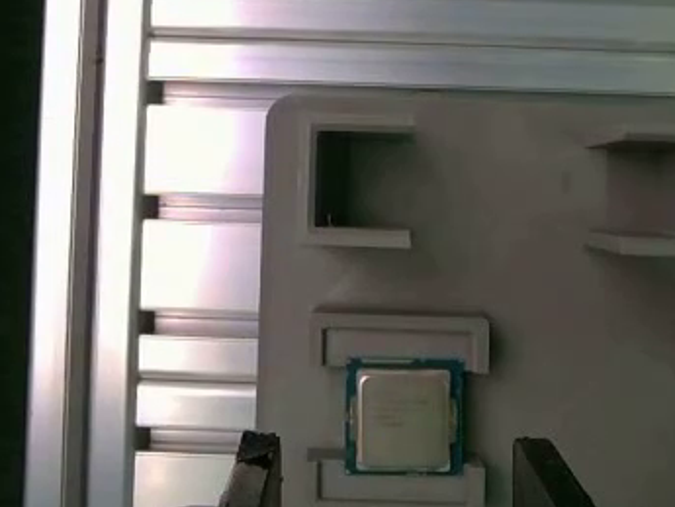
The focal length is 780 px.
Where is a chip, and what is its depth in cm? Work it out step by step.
Location: (404, 406)
Endpoints: (347, 417), (460, 417)
Span in the image = 460 − 347 = 113 px
Real span ≈ 3.6 cm
Distance from the camera = focal length × real span ÷ span in the image = 780 × 3.6 ÷ 113 = 24.8 cm
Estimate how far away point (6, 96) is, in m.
1.139
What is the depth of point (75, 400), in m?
0.269
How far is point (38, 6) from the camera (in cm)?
114.3
